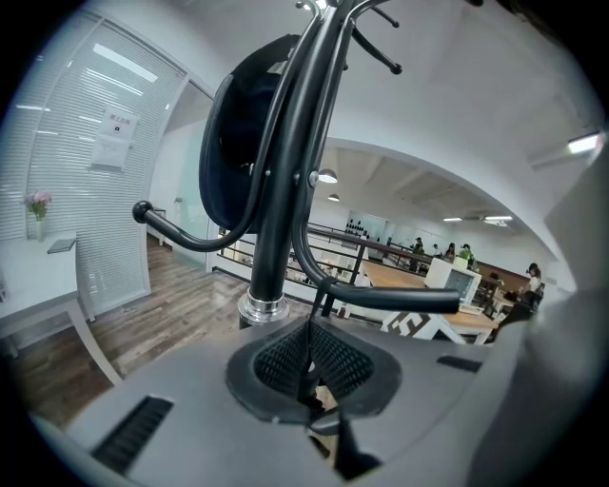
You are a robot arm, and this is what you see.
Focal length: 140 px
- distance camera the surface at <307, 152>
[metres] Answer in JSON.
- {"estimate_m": 0.098}
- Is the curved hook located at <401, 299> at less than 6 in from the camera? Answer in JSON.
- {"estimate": true}
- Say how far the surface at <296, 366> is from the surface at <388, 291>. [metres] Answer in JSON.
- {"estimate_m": 0.080}
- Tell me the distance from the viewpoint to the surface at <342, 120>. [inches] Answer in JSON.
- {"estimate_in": 54.9}
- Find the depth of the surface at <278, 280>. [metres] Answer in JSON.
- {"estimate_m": 0.126}
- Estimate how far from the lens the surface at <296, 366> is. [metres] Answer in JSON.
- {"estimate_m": 0.081}
